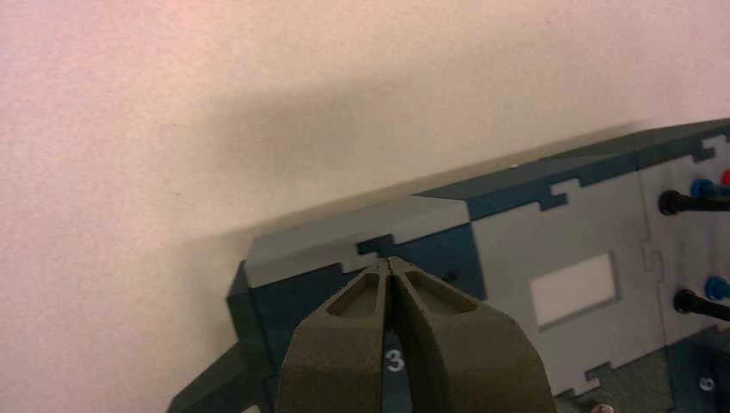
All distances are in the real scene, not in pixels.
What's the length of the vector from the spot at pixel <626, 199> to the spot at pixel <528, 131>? roughly 0.096 m
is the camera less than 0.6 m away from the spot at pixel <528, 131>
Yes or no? yes
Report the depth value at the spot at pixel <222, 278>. roughly 0.224 m
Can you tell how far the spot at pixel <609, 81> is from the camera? roughly 0.283 m
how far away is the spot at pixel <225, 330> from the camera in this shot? roughly 0.226 m
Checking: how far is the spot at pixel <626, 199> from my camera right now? roughly 0.188 m
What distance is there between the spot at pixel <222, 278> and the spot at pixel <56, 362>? roughly 0.099 m
